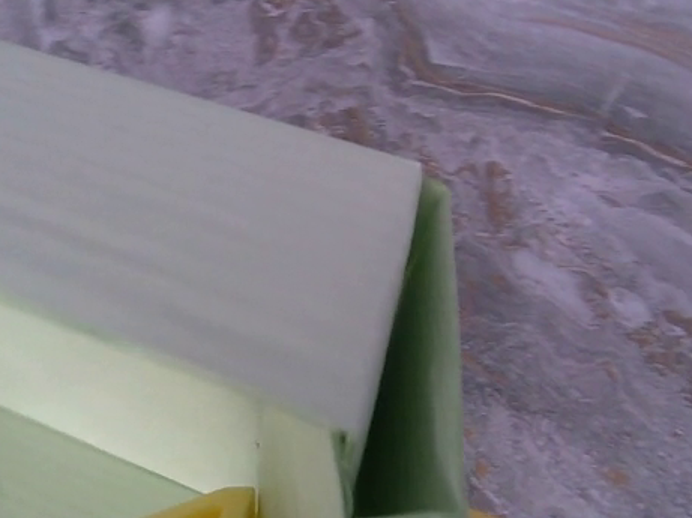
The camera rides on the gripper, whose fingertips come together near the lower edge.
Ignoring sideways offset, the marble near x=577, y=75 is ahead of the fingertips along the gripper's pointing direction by 8 in.
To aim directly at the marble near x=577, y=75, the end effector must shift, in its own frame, up.
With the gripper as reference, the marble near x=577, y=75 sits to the right.
